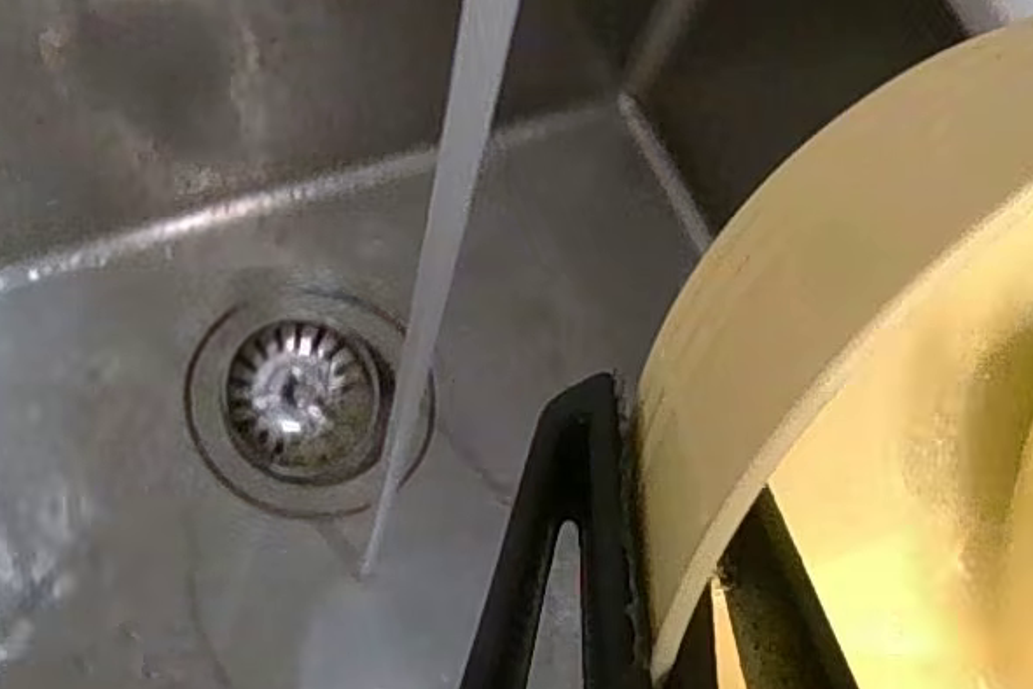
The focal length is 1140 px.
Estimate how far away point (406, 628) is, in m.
0.523
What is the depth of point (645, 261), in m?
0.614
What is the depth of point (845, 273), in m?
0.095
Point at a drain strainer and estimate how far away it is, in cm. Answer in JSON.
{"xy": [289, 378], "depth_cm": 54.8}
